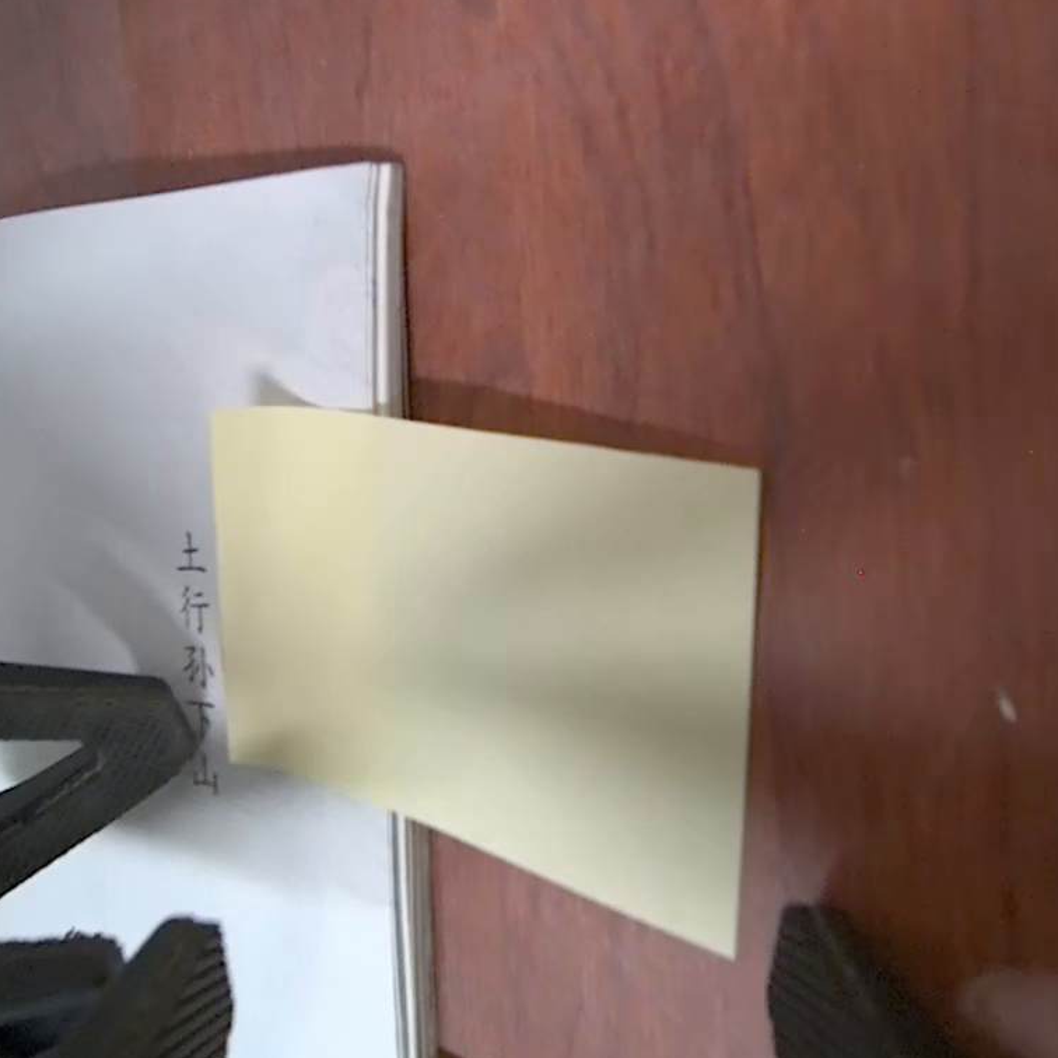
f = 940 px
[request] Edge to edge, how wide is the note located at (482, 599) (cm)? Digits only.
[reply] 5.1
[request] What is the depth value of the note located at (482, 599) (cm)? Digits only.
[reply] 12.0
